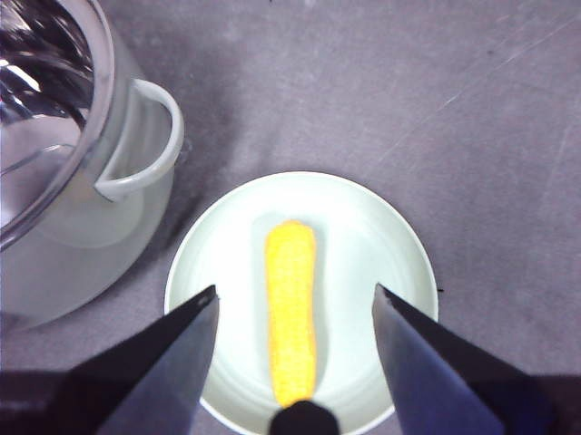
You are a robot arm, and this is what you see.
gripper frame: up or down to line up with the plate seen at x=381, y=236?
Down.
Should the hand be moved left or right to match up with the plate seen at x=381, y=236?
Right.
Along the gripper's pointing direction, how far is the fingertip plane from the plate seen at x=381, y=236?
18.8 cm.
